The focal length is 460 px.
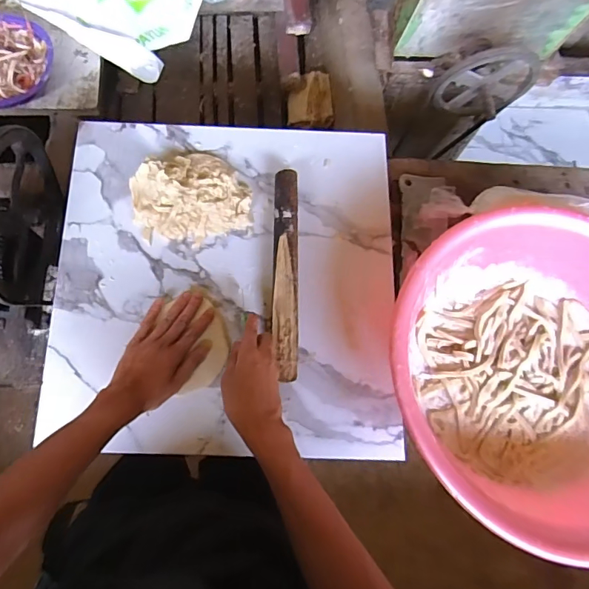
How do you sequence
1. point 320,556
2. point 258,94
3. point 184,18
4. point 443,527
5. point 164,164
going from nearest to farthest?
point 320,556, point 164,164, point 184,18, point 258,94, point 443,527

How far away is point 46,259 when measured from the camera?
2.527 feet

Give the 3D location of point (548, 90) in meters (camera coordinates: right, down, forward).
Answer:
(0.928, -0.759, 1.764)

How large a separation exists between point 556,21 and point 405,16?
30.4 centimetres

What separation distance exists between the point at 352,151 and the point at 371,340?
0.302 m

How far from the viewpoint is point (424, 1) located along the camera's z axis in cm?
86.5

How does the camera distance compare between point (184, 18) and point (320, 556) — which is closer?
point (320, 556)

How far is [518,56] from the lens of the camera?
0.903 metres

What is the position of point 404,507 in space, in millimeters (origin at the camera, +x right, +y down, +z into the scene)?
(345, 680, 1563)

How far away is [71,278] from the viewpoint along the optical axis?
2.054ft

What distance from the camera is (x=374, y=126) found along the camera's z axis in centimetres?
106.5

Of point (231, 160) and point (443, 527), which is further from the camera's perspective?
point (443, 527)

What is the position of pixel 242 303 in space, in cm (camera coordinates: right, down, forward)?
(-7.8, 1.1, 65.8)

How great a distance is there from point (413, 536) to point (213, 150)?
1.433 meters

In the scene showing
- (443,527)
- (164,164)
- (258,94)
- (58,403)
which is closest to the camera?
(58,403)

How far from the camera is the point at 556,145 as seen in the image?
1833 millimetres

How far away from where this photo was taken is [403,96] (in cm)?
109.0

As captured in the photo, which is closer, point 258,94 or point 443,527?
point 258,94

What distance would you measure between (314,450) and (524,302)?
1.283 feet

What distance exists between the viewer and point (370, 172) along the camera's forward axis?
2.418ft

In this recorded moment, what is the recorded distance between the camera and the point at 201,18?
1192mm

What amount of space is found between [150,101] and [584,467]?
3.767ft

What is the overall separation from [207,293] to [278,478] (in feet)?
0.909
